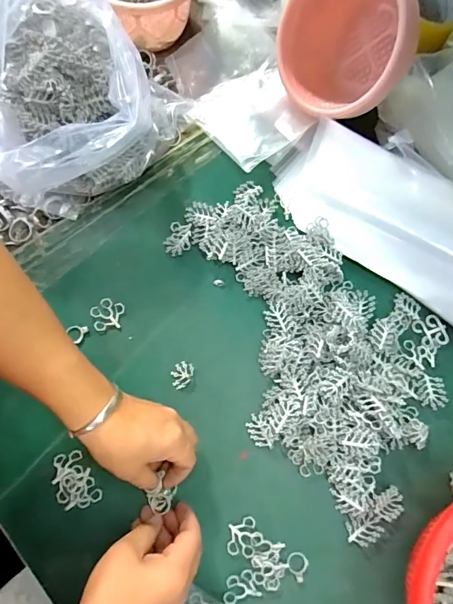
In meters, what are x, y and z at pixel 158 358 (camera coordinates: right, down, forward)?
(-0.072, 0.061, 0.437)

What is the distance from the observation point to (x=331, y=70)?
0.511 meters

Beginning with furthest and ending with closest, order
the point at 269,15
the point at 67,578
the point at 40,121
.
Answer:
the point at 269,15, the point at 40,121, the point at 67,578

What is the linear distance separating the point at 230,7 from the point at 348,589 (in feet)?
2.245

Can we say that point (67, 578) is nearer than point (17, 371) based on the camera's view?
No

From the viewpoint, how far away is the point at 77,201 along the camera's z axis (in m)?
0.483

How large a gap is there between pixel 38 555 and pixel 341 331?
367 mm

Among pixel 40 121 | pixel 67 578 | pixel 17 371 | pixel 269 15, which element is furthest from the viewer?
pixel 269 15

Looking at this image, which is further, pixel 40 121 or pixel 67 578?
pixel 40 121

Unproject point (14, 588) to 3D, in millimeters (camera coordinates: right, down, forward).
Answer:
(-506, 685, 961)

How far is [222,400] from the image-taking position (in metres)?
0.429

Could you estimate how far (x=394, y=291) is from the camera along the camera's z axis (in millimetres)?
473

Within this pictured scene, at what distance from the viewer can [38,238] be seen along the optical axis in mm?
465

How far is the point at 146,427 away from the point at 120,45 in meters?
0.344

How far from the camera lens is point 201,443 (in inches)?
16.41

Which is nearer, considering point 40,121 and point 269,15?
point 40,121

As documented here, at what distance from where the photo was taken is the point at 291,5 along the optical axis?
1.491ft

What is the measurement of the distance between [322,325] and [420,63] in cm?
35.4

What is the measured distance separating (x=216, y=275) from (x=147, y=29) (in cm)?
32.9

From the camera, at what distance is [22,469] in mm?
400

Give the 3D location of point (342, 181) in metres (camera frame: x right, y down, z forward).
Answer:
(0.130, -0.135, 0.458)

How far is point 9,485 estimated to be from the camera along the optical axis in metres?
0.393

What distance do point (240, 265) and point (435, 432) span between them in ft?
0.921
